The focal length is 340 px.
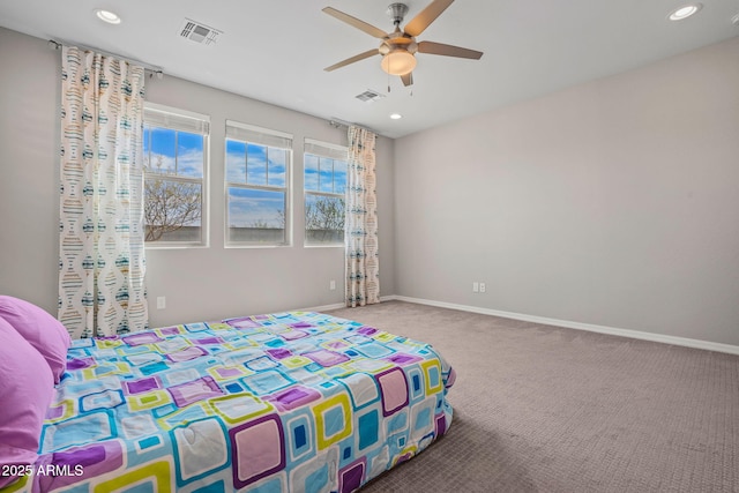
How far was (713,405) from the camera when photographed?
2.14 metres

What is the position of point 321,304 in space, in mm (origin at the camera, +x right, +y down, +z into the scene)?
(-711, 856, 5098)

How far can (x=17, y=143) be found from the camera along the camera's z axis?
3016 millimetres

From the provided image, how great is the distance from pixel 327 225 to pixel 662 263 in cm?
410

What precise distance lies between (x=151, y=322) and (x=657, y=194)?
546 cm

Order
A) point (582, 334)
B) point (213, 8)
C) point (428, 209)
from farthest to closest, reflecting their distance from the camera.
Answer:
point (428, 209) > point (582, 334) > point (213, 8)

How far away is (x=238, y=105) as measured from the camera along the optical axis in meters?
4.29

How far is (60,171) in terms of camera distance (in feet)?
10.4

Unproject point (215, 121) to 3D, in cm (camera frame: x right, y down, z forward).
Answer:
(-184, -149, 410)

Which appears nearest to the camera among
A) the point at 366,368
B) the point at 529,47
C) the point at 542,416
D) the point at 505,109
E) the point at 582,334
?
the point at 366,368

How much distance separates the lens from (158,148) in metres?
3.84

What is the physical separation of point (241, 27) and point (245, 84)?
113 cm

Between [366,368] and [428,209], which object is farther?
[428,209]

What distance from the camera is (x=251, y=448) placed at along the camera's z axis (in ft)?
3.64

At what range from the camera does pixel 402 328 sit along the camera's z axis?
4012 mm

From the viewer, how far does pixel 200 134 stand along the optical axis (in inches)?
158

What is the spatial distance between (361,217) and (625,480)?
4.43 metres

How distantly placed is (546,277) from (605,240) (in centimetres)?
77

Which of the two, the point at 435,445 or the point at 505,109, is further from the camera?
the point at 505,109

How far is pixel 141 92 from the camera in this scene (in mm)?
3545

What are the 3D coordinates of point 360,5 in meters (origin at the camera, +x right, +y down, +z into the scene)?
(-0.07, -1.86, 2.64)

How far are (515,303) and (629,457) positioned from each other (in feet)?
9.93

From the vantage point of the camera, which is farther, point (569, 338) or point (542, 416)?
point (569, 338)
